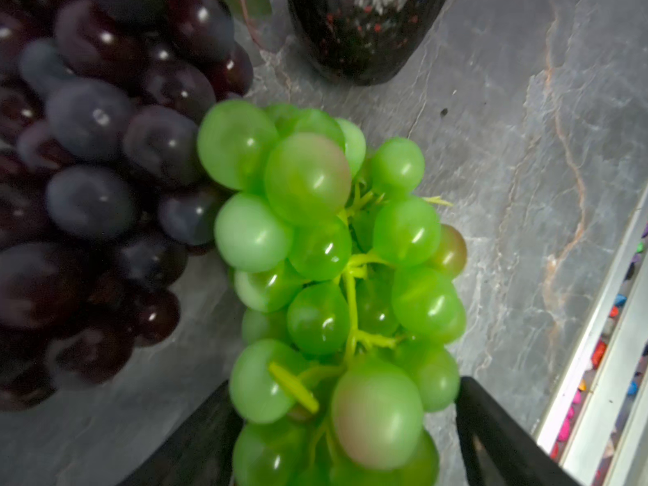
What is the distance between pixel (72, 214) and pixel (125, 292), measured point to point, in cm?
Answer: about 2.8 cm
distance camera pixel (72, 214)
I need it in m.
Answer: about 0.068 m
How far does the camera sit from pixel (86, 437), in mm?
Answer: about 103 mm
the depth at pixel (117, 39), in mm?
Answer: about 67 mm
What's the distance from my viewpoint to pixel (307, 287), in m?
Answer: about 0.081 m
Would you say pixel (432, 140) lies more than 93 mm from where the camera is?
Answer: yes
